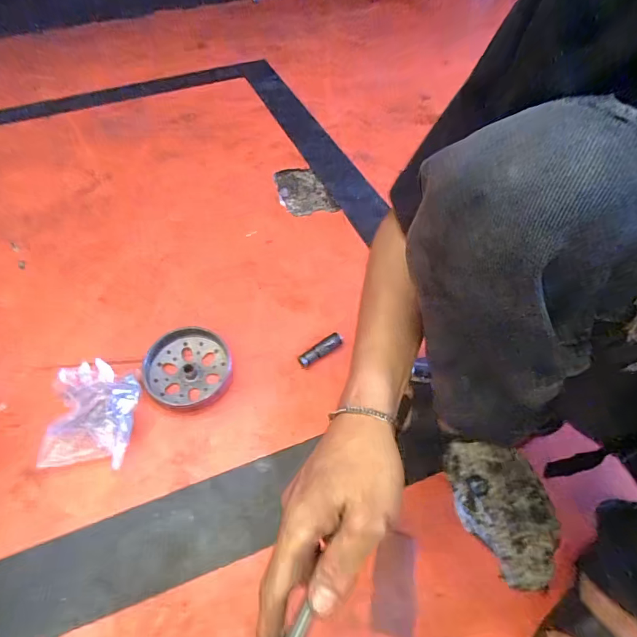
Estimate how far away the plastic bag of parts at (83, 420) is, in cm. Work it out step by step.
Opposite edges: (99, 358), (73, 464)
Real span ≈ 15.4 cm
Span in pixels = sqrt((99 - 73)^2 + (464 - 358)^2) = 109 px
Focal length ≈ 390 px
Depth = focal length * real span / span in pixels = 390 * 15.4 / 109 = 55.1 cm
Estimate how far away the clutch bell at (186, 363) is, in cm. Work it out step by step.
Opposite edges: (141, 368), (232, 368)
Real span ≈ 14.2 cm
Span in pixels = 232 - 141 = 91 px
Depth = focal length * real span / span in pixels = 390 * 14.2 / 91 = 60.9 cm
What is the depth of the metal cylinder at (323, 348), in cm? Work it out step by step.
Opposite edges: (299, 363), (341, 336)
Real span ≈ 8.1 cm
Span in pixels = sqrt((341 - 299)^2 + (363 - 336)^2) = 50 px
Depth = focal length * real span / span in pixels = 390 * 8.1 / 50 = 63.2 cm
